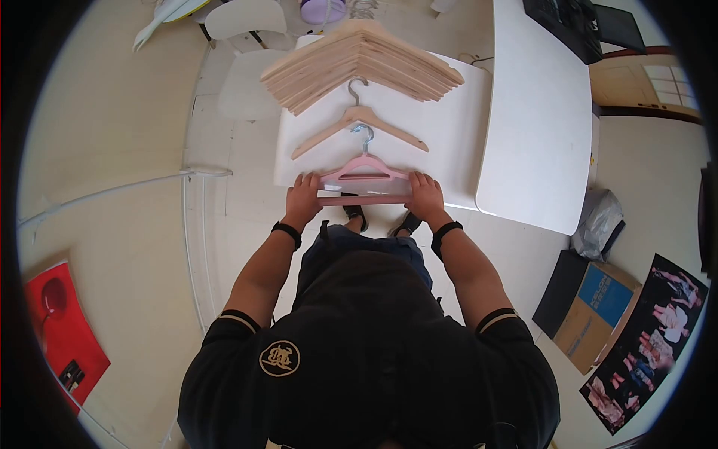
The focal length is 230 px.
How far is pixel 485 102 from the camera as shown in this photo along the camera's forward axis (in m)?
0.649

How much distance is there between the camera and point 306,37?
54.8 cm

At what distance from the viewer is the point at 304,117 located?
589 millimetres

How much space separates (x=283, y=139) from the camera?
2.005 feet

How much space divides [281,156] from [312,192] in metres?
0.181

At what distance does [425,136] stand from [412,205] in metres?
0.208

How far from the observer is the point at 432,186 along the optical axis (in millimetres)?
583

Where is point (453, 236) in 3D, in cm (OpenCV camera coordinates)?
(17.9, 3.3, 45.6)

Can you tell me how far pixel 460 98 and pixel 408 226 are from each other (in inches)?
31.29

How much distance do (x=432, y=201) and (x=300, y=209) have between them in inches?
12.55

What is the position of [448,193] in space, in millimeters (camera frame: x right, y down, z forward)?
(260, -87, 705)

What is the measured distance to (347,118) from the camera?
0.562m

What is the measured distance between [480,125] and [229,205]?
4.649 feet

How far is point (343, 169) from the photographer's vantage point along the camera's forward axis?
1.949 ft

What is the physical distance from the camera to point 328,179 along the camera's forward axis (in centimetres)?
59.2

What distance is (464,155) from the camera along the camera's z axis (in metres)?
0.672

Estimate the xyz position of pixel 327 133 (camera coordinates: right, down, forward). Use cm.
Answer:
(-10.4, -22.5, 56.3)
